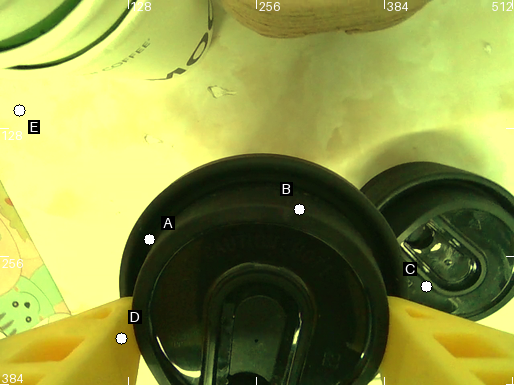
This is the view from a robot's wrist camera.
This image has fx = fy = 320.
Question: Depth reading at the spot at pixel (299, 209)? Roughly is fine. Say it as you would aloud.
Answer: Eight centimetres.

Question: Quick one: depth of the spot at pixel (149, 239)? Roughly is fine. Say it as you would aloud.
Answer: Ten centimetres.

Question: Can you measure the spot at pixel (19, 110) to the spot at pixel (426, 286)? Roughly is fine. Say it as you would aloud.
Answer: Twenty-six centimetres.

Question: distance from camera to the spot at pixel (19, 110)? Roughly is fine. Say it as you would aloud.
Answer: Twenty centimetres.

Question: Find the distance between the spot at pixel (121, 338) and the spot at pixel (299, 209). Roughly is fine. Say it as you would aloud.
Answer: Five centimetres.

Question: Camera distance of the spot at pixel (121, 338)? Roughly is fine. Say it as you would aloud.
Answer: Eight centimetres.

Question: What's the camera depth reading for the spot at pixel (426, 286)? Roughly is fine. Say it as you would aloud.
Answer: Sixteen centimetres.

